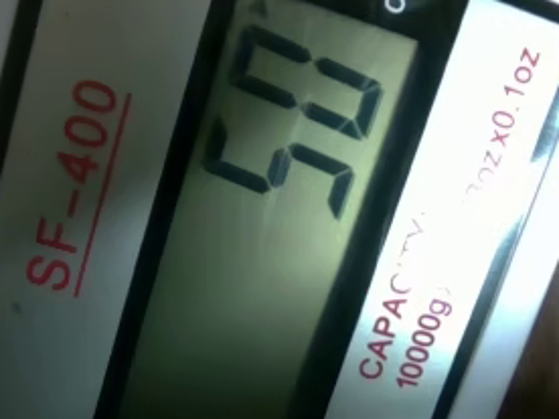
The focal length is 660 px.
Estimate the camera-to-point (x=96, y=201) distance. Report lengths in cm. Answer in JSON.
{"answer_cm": 7.4}
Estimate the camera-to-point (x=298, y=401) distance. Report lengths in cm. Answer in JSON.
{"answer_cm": 7.6}
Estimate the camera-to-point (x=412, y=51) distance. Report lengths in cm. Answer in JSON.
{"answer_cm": 7.1}
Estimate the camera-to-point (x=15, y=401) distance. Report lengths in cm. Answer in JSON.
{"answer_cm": 7.7}
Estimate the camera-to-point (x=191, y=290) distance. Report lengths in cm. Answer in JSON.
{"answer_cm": 7.5}
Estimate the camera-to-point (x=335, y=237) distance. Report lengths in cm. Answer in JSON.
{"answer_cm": 7.4}
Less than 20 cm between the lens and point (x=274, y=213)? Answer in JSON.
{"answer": true}
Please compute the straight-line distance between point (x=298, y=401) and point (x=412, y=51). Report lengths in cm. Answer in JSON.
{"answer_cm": 4.2}
